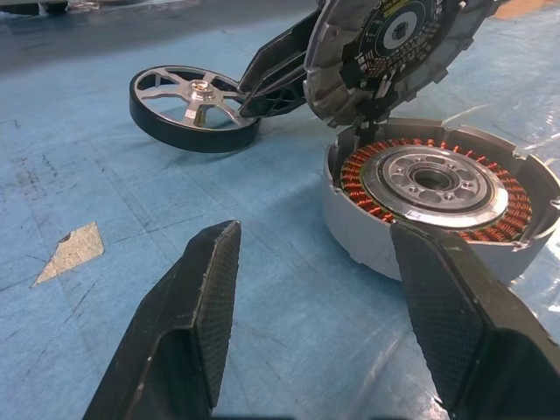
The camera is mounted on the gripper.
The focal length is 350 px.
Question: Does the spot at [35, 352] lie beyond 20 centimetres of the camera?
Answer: No

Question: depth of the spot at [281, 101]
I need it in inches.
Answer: 8.1 inches

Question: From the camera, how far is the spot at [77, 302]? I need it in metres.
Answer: 0.136 metres

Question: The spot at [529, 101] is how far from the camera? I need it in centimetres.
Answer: 27.5 centimetres

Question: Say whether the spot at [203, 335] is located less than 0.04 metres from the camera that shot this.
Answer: No

